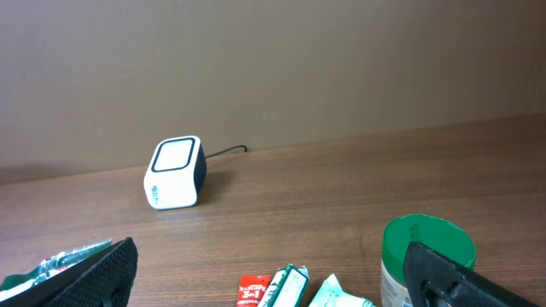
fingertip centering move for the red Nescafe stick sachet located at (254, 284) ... left 0.7 in, then down 6.7 in
